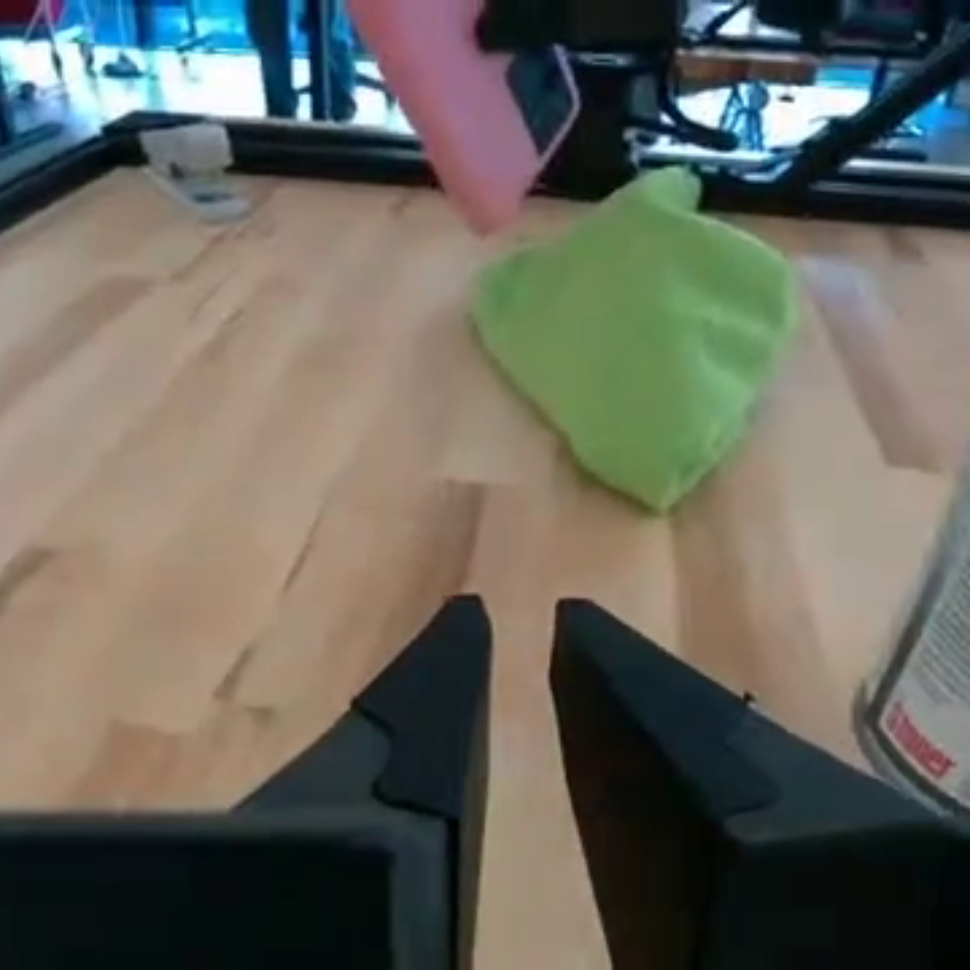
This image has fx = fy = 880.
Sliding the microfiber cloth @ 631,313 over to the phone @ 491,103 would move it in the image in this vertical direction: up.
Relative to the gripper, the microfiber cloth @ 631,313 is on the right.
